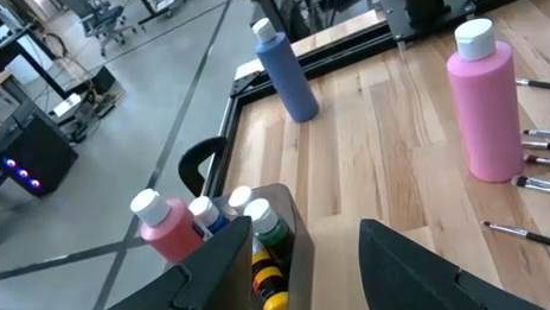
The end effector reaches the pink paint bottle at (479, 65) with its fingertips after moving 15.7 cm to the right, 3.3 cm up and 22.5 cm forward.
The white cap at (474, 33) is positioned to the gripper's right.
Measured from the camera, the white cap at (474, 33) is 30.1 cm away.
